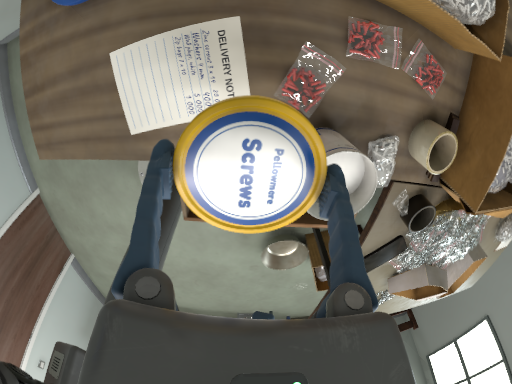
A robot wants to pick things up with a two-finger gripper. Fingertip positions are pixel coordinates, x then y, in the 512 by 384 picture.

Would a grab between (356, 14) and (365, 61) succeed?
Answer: Yes

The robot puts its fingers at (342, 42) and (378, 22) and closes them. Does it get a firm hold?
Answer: Yes

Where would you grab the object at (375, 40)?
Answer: [[351, 60], [378, 21]]

